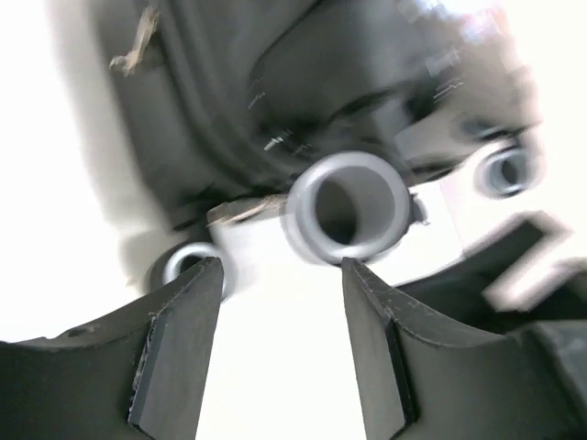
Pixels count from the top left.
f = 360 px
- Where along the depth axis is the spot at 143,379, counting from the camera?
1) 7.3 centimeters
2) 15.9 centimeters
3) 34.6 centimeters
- 1
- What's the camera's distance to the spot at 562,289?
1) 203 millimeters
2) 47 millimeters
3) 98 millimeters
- 1
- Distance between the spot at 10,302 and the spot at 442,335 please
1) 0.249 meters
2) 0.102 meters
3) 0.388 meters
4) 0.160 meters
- 1
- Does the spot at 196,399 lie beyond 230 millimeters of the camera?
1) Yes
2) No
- 2
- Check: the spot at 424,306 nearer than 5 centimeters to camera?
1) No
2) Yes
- 1
